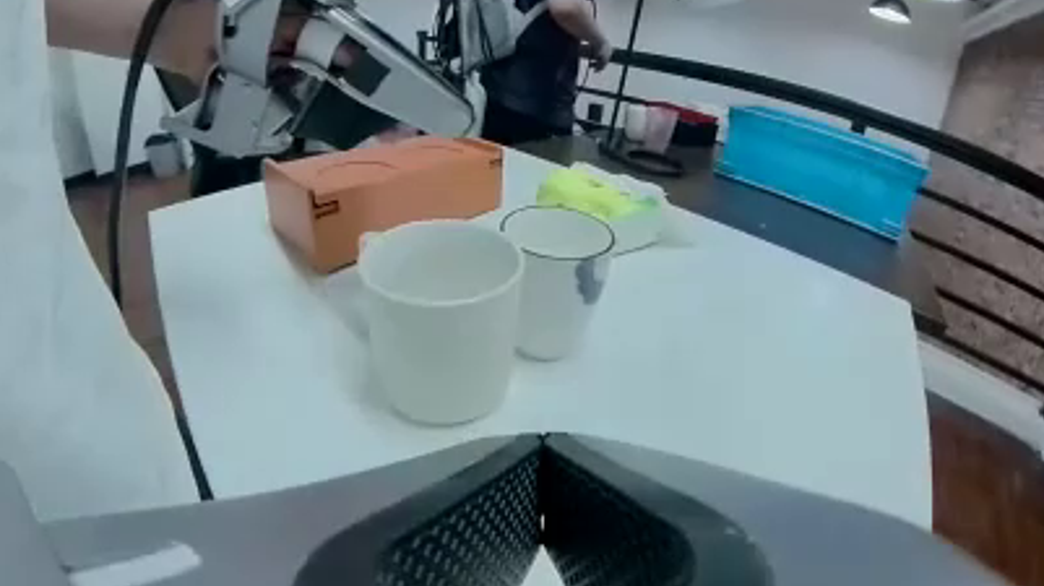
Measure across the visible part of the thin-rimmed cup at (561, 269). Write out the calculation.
Actual span ≈ 10.6 cm
Opposite edges: (551, 207), (575, 348)
Span in pixels = √((575 - 551)² + (348 - 207)²) = 143 px
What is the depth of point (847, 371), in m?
0.290
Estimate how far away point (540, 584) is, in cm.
15.2
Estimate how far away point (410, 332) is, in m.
0.185
